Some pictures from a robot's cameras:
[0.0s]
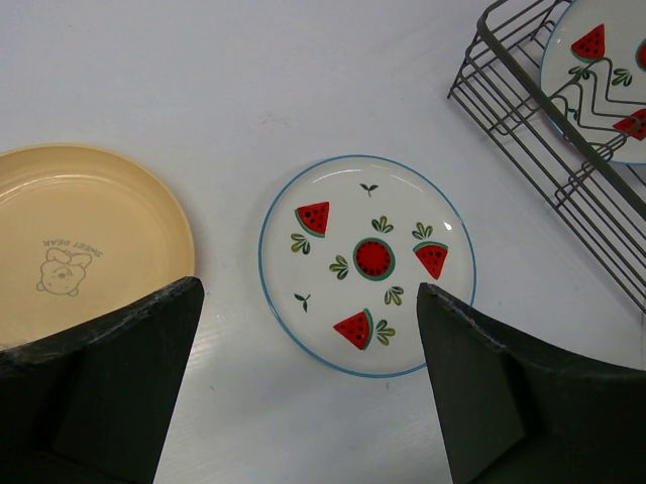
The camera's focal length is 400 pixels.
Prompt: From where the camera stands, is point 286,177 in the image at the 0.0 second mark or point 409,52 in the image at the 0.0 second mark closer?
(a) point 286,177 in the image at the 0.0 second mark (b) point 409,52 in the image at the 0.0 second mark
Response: a

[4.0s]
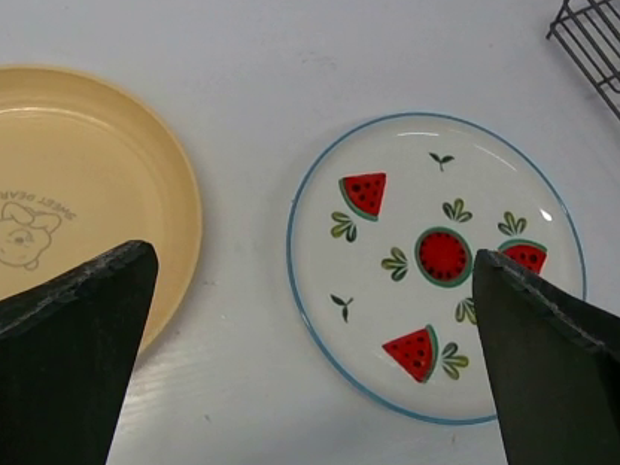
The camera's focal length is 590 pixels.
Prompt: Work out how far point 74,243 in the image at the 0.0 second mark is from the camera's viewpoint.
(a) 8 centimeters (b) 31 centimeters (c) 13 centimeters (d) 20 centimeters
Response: b

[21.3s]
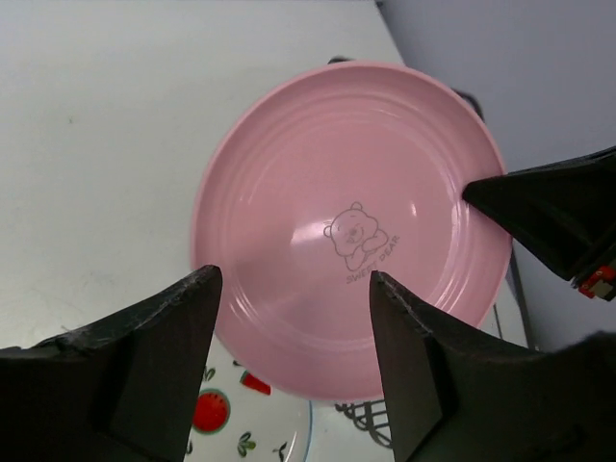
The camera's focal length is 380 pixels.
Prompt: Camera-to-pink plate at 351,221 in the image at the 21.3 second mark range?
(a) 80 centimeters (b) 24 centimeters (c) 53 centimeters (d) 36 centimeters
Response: b

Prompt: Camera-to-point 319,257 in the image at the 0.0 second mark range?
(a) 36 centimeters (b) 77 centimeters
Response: a

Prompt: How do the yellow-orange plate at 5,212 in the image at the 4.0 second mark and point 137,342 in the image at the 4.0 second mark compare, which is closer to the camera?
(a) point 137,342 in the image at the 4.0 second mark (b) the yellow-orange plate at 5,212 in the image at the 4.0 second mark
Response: a

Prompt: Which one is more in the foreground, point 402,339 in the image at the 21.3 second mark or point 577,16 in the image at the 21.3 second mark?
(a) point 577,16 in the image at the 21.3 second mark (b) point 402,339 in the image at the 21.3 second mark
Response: b

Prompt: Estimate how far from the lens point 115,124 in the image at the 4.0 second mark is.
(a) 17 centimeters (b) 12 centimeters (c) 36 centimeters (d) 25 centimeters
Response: c

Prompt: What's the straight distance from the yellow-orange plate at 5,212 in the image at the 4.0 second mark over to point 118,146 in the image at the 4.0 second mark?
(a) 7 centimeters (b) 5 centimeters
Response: a

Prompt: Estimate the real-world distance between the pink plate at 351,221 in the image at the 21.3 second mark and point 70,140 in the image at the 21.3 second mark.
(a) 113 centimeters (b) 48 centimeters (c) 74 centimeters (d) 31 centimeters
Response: d

